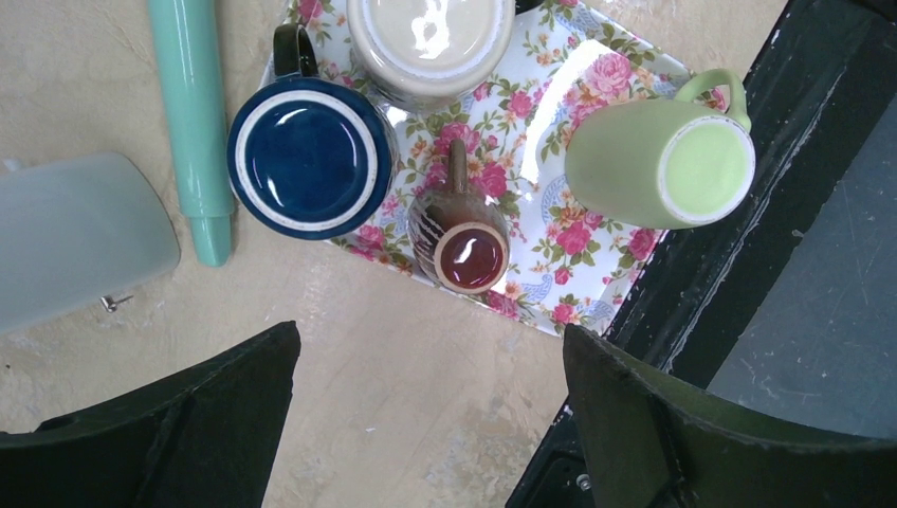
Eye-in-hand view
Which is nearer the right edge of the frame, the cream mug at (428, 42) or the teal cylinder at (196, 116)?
the cream mug

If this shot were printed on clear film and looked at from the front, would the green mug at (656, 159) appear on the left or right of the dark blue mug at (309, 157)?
right

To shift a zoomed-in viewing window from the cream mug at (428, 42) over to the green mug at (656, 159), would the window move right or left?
right

